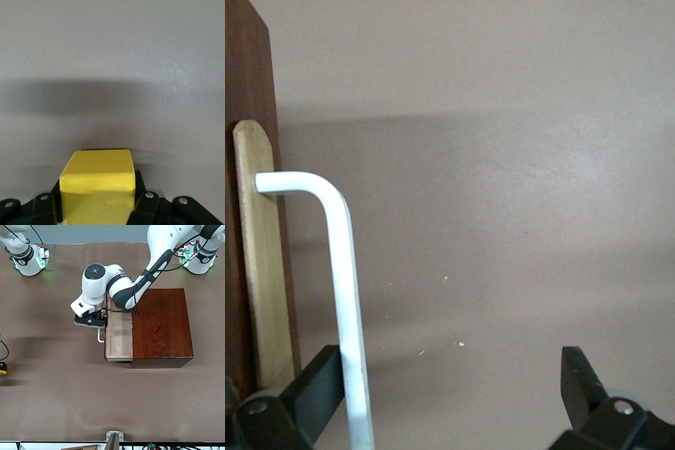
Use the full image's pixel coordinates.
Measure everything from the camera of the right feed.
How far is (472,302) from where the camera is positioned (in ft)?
0.972

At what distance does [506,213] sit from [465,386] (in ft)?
0.479

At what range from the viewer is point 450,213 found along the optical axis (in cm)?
29.8

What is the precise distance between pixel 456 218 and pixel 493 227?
0.105 ft

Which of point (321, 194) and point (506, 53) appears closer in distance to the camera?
point (321, 194)

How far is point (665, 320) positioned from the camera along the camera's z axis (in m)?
0.304

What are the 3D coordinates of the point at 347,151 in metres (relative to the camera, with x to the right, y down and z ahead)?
(-0.081, -0.058, 0.295)

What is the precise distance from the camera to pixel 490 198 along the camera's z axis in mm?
300

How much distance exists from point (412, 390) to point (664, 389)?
21.9cm

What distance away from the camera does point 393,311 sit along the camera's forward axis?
29.3 centimetres

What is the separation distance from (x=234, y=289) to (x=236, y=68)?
0.089m

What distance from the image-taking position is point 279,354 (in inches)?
5.73

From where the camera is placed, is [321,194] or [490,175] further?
[490,175]

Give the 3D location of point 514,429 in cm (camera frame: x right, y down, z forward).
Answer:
(5.3, 17.0, 29.5)

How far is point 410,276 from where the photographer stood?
29.4 cm

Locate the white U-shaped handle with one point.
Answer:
[341,290]

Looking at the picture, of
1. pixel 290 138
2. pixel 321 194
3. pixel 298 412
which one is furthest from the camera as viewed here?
pixel 290 138

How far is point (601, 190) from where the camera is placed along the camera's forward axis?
11.99 inches
